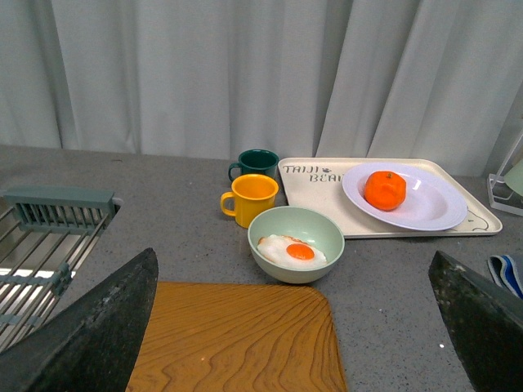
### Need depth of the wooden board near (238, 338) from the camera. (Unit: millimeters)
368 mm

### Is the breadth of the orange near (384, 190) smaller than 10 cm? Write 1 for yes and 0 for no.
1

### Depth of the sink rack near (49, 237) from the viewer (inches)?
23.7 in

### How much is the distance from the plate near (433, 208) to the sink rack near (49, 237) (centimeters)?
73.1 cm

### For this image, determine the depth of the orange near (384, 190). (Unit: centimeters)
58.3 cm

